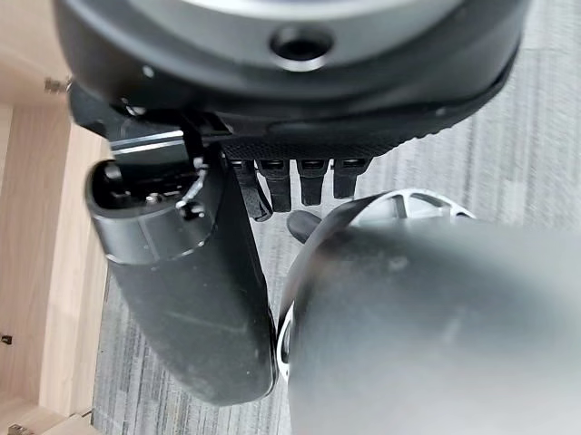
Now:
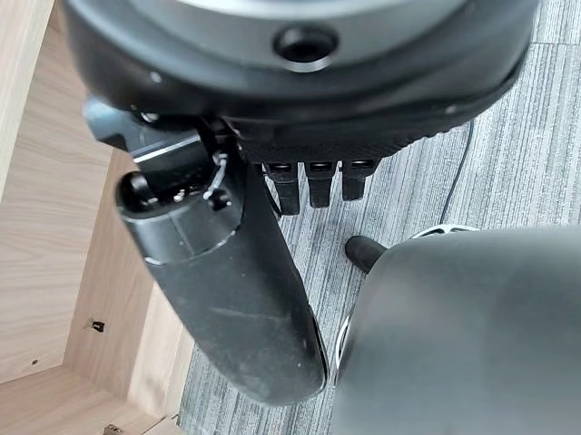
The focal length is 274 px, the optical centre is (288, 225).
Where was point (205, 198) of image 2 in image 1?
moved
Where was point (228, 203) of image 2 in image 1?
moved
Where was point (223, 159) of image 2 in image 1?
moved
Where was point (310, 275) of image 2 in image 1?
hidden
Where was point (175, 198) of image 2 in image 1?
moved
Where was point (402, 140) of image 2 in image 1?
on the gripper
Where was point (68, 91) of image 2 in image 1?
out of view
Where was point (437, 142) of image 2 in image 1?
hidden
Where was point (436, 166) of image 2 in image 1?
hidden
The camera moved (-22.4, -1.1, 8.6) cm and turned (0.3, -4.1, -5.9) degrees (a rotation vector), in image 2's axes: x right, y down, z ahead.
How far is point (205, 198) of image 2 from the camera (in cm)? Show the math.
In image 1: it moved, so can't triangulate
Depth by eye ≈ 5.7 cm
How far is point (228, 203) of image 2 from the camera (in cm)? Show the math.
In image 1: it moved, so can't triangulate
Depth by eye ≈ 6.0 cm
